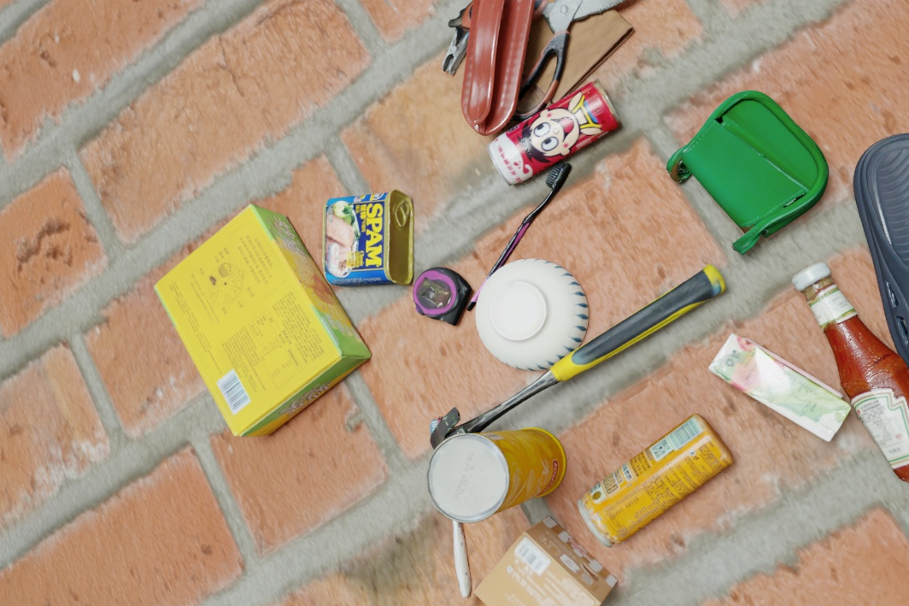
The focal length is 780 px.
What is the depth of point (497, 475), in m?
0.668
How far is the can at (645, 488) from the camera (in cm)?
74.2
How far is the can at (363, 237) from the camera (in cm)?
85.5
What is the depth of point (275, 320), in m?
0.839
